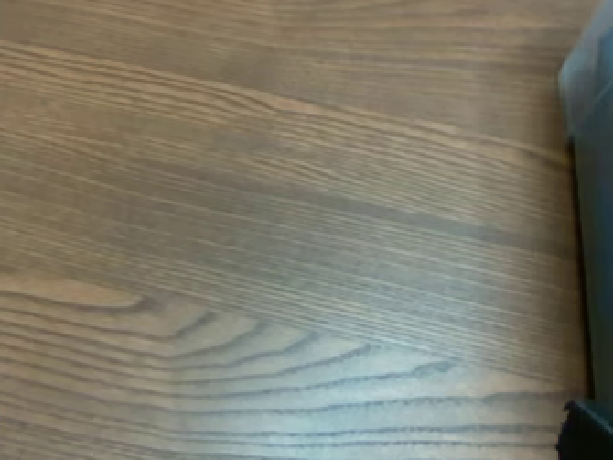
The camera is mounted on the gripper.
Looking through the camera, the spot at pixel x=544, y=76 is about 17.8 in away.
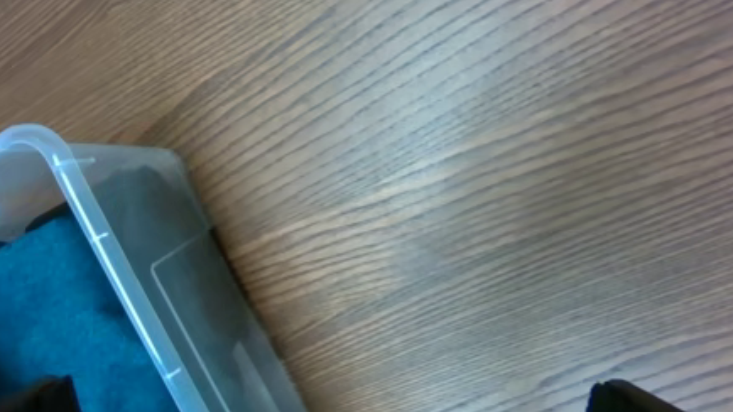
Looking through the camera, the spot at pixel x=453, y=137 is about 14.3 in away.
